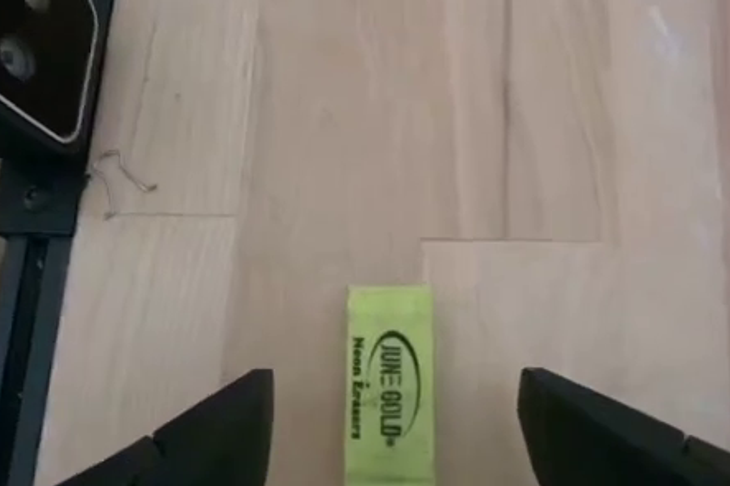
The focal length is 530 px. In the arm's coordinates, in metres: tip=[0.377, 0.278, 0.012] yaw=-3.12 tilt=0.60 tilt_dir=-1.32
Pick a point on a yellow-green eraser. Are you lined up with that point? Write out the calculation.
Yellow-green eraser: pixel (393, 422)
Spot straight below the gripper: (396, 390)
Offset right in the picture ~ 0.000 m
Offset up in the picture ~ -0.007 m
Picture right, in the arm's axes = (cos(yaw), sin(yaw)) = (cos(-3.12), sin(-3.12)) = (-1.000, -0.022)
Picture up, in the arm's axes = (-sin(yaw), cos(yaw)) = (0.022, -1.000)
Move = offset right * picture right + offset up * picture up = 0.000 * (-1.000, -0.022) + (-0.007) * (0.022, -1.000) = (0.000, 0.007) m
Target = tip + move = (0.377, 0.278) + (0.000, 0.007) = (0.377, 0.285) m
Length of the move = sqrt(0.000**2 + 0.007**2) = 0.007 m
Lined up (within 0.02 m)? 0.007 < 0.02, so yes
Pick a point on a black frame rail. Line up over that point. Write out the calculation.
Black frame rail: pixel (20, 328)
Spot straight below the gripper: (396, 390)
Offset right in the picture ~ -0.096 m
Offset up in the picture ~ 0.015 m
Picture right, in the arm's axes = (cos(yaw), sin(yaw)) = (cos(-3.12), sin(-3.12)) = (-1.000, -0.022)
Picture up, in the arm's axes = (-sin(yaw), cos(yaw)) = (0.022, -1.000)
Move = offset right * picture right + offset up * picture up = -0.096 * (-1.000, -0.022) + 0.015 * (0.022, -1.000) = (0.096, -0.013) m
Target = tip + move = (0.377, 0.278) + (0.096, -0.013) = (0.473, 0.265) m
Length of the move = sqrt(0.096**2 + (-0.013)**2) = 0.097 m
Lined up before the move (within 0.02 m)? 0.097 >= 0.02, so no
